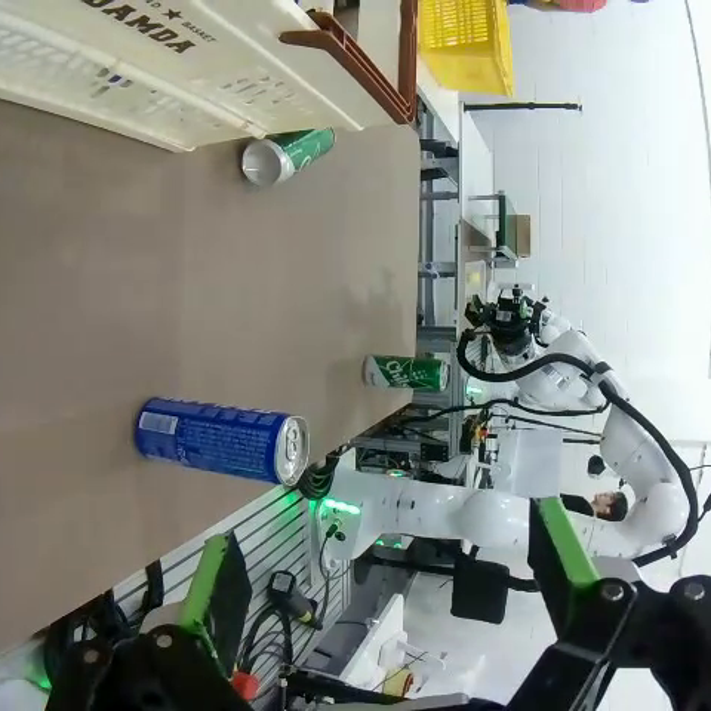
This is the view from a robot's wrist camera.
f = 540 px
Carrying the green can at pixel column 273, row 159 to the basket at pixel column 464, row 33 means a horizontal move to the right in the frame.
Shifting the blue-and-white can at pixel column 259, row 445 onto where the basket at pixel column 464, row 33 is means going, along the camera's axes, 30 cm to the right, 85 cm up and 75 cm forward.
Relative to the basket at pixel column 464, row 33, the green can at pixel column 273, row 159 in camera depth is closer.
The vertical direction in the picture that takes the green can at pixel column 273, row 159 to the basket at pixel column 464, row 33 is up.
